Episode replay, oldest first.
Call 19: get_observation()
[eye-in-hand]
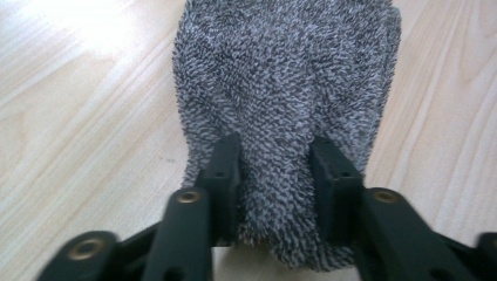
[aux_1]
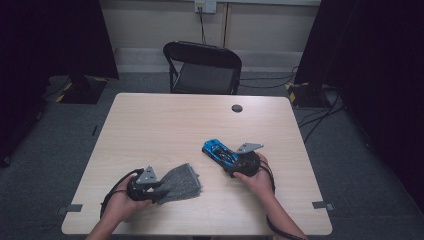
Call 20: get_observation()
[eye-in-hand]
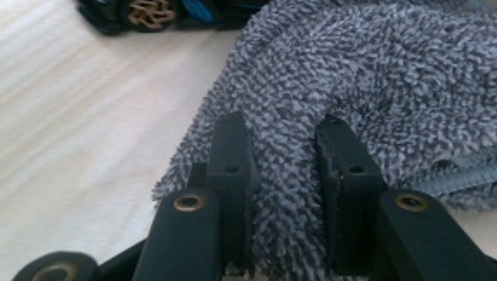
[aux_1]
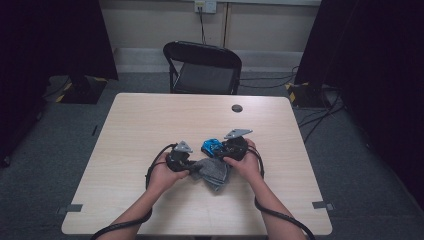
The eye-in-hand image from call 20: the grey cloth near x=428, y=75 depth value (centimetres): 9.2
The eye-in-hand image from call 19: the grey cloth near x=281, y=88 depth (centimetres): 10.5
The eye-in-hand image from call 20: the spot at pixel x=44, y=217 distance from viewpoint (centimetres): 11.4
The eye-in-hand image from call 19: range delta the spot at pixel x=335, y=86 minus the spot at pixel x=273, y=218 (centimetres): 2.6
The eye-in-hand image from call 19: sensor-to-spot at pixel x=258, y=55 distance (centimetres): 11.6
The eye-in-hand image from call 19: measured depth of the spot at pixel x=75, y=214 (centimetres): 11.2
